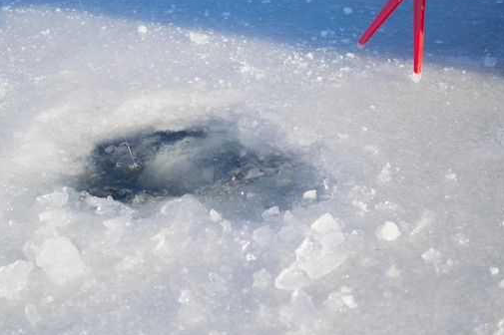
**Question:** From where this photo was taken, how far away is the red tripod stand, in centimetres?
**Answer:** 65.8 centimetres

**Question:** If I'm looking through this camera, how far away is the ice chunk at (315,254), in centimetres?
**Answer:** 54.4 centimetres

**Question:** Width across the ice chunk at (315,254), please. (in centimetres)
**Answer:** 2.4 centimetres

